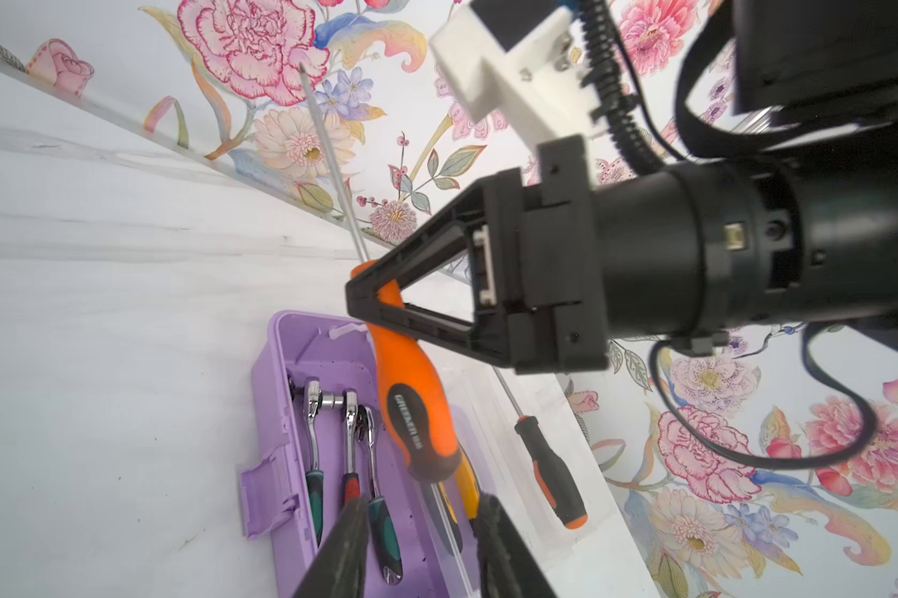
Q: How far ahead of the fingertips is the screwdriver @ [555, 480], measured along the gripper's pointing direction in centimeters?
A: Looks like 16.9 centimetres.
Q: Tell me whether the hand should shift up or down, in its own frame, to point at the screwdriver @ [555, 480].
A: You'd move down.
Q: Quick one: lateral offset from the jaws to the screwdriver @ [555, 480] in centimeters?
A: My estimate is 12.4 centimetres right.
